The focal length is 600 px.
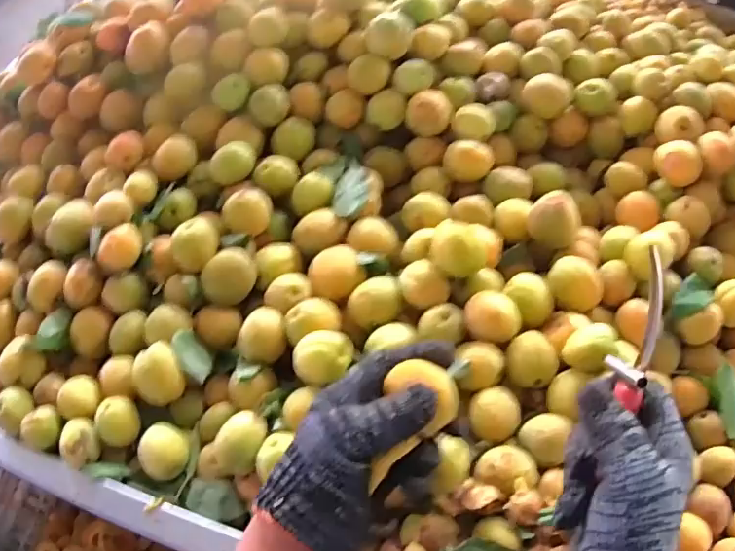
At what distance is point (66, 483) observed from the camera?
439 mm

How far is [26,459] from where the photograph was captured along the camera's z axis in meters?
0.453

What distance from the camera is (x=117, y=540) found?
618 mm

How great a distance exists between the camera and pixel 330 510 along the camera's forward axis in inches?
12.31

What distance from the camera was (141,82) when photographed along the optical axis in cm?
62.4
